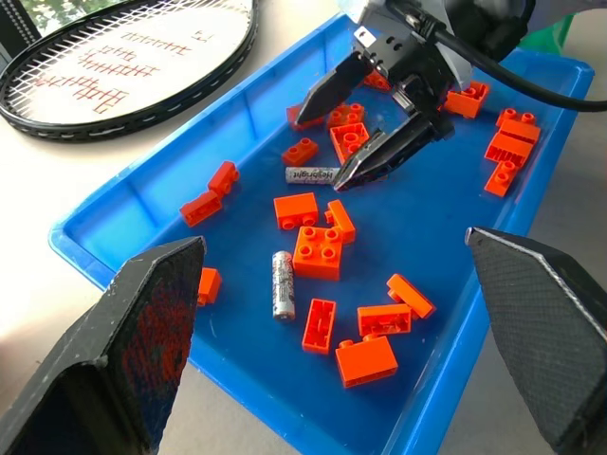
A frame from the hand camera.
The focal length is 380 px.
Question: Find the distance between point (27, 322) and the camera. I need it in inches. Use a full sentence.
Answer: The camera sees point (27, 322) at a depth of 9.5 in.

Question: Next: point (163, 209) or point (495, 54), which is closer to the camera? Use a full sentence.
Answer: For point (163, 209) versus point (495, 54), closer to the camera is point (495, 54).

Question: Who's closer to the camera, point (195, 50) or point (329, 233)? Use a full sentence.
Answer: Looking at point (195, 50) and point (329, 233), the camera sits closer to point (329, 233).

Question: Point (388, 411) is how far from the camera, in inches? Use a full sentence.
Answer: In this image, the depth of point (388, 411) is roughly 7.4 in.

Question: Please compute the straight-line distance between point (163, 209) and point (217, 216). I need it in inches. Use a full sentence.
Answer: The Euclidean distance from point (163, 209) to point (217, 216) measures 1.5 in.

